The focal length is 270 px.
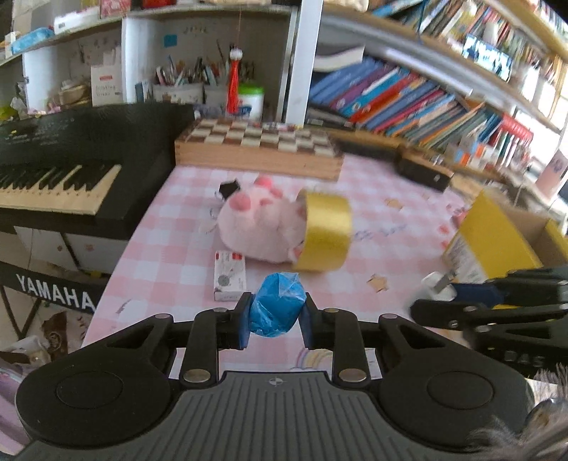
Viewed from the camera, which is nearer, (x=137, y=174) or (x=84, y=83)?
(x=137, y=174)

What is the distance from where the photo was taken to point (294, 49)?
0.422 meters

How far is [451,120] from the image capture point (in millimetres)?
567

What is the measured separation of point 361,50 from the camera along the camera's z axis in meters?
0.449

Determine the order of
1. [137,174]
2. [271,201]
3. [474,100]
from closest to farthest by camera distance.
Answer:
1. [271,201]
2. [137,174]
3. [474,100]

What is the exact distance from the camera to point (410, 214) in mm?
416

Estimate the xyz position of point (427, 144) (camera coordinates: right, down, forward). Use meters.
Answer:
(0.428, -0.258, 0.624)

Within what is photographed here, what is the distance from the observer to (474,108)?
52.5cm

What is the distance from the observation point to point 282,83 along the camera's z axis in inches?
20.32

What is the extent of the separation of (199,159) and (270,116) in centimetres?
26.7

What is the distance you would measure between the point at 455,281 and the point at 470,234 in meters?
0.069

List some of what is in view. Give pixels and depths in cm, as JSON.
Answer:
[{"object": "blue bag wad", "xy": [277, 307], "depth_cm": 12.3}]

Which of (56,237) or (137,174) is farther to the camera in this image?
(56,237)

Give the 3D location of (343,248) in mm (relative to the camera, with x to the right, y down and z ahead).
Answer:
(63, 11, 236)

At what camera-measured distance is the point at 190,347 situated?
0.073 metres

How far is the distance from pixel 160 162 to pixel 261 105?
12.22 inches

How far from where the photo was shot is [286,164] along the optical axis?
0.431m

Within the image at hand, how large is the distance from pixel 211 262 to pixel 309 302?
0.602 feet
